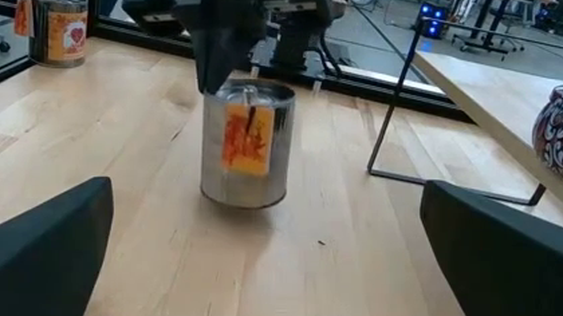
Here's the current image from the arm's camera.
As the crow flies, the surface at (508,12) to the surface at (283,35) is 3546mm.
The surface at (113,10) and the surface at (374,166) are 563mm apart.
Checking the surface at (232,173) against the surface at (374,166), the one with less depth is the surface at (232,173).
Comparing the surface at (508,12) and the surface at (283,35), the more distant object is the surface at (508,12).
